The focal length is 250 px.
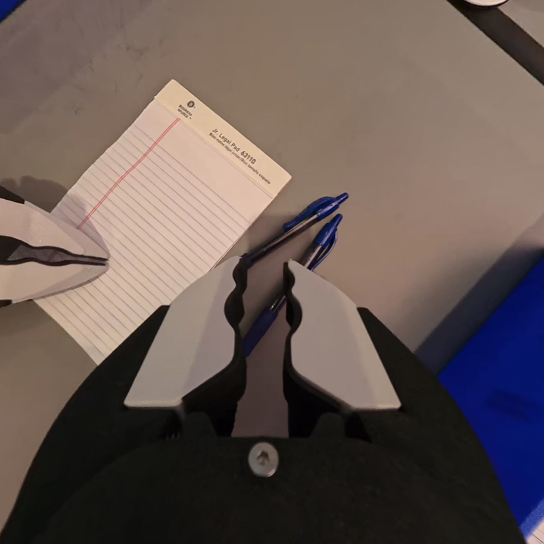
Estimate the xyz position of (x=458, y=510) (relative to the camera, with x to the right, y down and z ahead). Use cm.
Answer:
(3.2, 4.1, 4.2)

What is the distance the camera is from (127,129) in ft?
0.68

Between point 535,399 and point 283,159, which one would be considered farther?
point 283,159

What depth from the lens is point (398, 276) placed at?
197 mm

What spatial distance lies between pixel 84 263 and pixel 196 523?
187 mm

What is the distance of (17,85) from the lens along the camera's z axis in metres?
0.21

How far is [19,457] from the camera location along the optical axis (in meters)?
0.18

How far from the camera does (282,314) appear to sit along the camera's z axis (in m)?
0.20

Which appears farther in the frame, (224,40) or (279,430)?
(224,40)

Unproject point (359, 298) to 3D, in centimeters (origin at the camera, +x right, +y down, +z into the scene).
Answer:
(6.7, 2.1, 19.6)

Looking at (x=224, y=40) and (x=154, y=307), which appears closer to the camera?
(x=154, y=307)

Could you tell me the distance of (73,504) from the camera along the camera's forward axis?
0.04 meters

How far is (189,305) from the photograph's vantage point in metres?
0.09

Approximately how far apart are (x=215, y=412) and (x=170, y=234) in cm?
15.9

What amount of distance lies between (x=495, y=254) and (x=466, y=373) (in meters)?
0.10

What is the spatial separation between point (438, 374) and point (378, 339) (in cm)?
15.2

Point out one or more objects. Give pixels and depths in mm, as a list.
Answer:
- blue bin [519, 357]: 139 mm

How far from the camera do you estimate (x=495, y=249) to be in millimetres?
199
